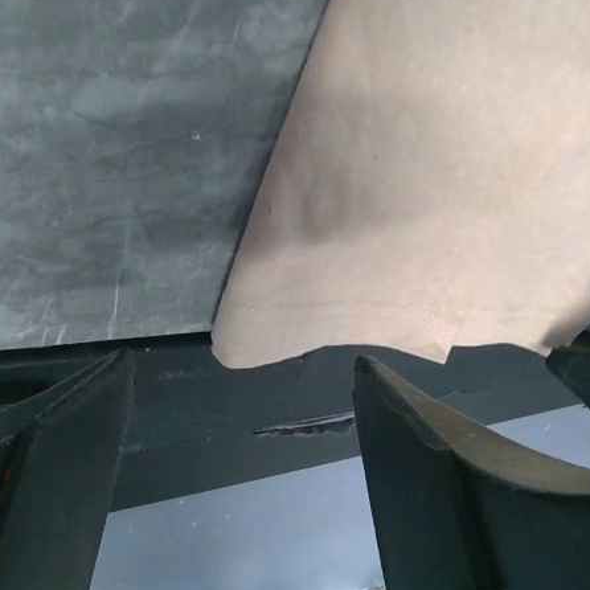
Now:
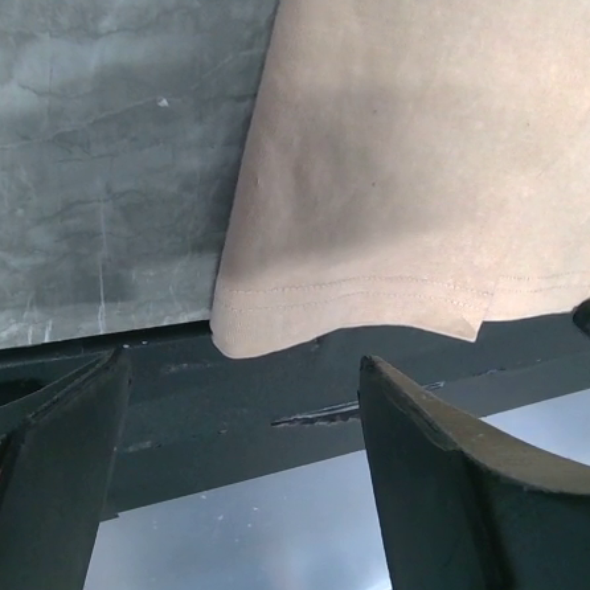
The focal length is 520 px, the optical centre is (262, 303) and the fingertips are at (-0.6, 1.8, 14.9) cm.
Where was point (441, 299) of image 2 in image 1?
[417, 324]
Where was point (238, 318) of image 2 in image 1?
[239, 331]
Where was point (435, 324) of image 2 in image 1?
[411, 346]
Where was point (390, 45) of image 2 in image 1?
[394, 103]
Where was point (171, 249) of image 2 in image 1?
[184, 265]
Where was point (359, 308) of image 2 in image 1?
[345, 328]
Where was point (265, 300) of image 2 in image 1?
[265, 316]
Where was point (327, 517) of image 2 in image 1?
[289, 530]
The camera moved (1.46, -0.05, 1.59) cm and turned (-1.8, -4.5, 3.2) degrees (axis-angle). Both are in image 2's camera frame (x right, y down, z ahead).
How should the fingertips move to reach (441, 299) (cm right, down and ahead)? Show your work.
In image 1: (417, 324)
Lens distortion: small
Corrected for the turn = (417, 324) rotated by (1.8, 4.5, -3.2) degrees = (463, 298)
Parallax in x = 463 - 441 = 22 px
Pixels from centre = 463 - 262 = 201 px
Depth = (focal length * move right - pixels from centre * move ahead) / parallax = (520 * 1.46 - 201 * 1.59) / 22 = (759.2 - 319.59) / 22 = 439.61 / 22 = 20.0 cm
Right of the camera = (x - centre x) * depth / focal length = (441 - 262) * 20.0 / 520 = 6.9 cm
Down from the camera = (y - centre y) * depth / focal length = (299 - 303) * 20.0 / 520 = -0.2 cm
From the fingertips = (right, down, depth) - fingertips = (6.9, -0.2, 20.0) - (-0.6, 1.8, 14.9) = (7.5, -2.0, 5.1) cm
Between the fingers? no
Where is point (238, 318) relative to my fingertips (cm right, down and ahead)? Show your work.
In image 1: (239, 331)
Lens distortion: small
Corrected for the turn = (239, 331) rotated by (1.8, 4.5, -3.2) degrees = (281, 315)
Parallax in x = 281 - 238 = 43 px
Pixels from centre = 281 - 262 = 19 px
Depth = (focal length * move right - pixels from centre * move ahead) / parallax = (520 * 1.46 - 19 * 1.59) / 43 = (759.2 - 30.21) / 43 = 728.99 / 43 = 17.0 cm
Right of the camera = (x - centre x) * depth / focal length = (238 - 262) * 17.0 / 520 = -0.8 cm
Down from the camera = (y - centre y) * depth / focal length = (318 - 303) * 17.0 / 520 = 0.5 cm
From the fingertips = (right, down, depth) - fingertips = (-0.8, 0.5, 17.0) - (-0.6, 1.8, 14.9) = (-0.2, -1.3, 2.1) cm
Between the fingers? no
